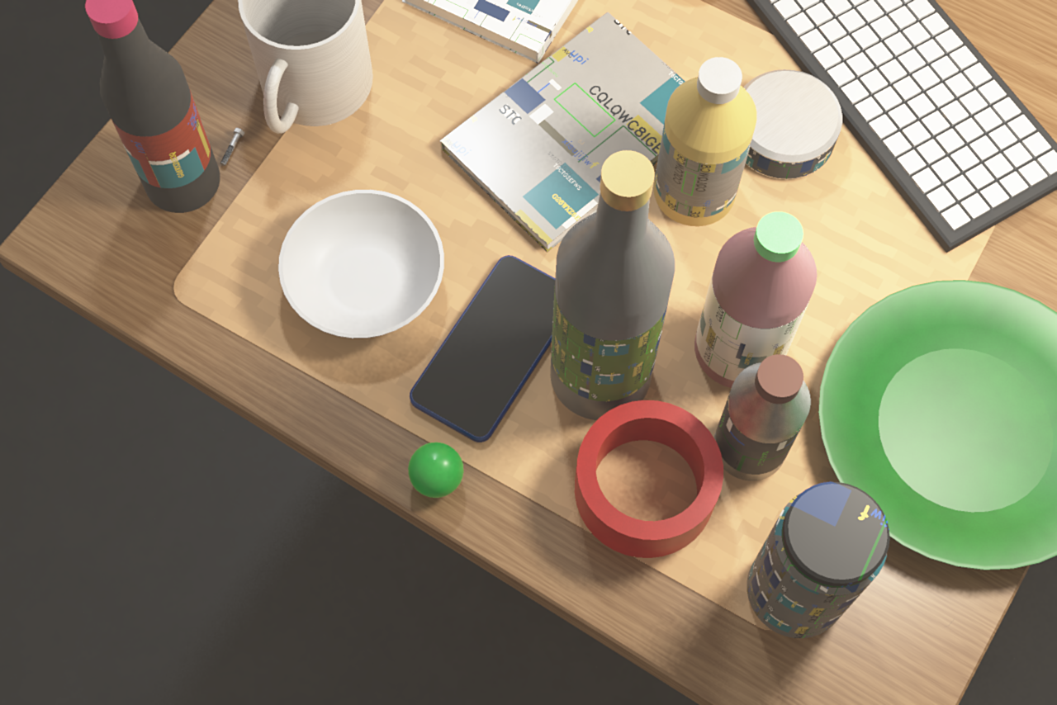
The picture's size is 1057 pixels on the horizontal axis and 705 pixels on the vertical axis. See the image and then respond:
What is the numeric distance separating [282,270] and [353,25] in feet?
0.628

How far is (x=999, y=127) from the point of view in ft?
3.896

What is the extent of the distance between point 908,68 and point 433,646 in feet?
3.478

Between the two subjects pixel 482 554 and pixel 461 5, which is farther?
pixel 461 5

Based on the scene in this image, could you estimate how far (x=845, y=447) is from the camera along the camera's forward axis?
1078 millimetres

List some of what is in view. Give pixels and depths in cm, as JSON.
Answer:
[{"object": "mug", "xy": [310, 70], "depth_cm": 112.8}]

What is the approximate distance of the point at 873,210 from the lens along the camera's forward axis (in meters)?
1.174

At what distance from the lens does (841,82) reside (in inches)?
47.22

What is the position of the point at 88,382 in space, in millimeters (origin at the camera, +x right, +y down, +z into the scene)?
(-619, 42, 2092)

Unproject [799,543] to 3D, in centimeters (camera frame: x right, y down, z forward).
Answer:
(16.6, 11.7, 91.1)

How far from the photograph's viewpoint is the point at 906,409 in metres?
1.104

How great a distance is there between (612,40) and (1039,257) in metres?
0.380

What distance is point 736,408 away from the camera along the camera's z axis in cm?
100.1

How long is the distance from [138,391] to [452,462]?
114.6 centimetres

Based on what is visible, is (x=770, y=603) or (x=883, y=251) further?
(x=883, y=251)

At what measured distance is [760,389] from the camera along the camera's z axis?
3.185ft

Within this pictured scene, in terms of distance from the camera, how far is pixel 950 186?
1163 millimetres

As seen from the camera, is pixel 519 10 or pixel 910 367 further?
pixel 519 10
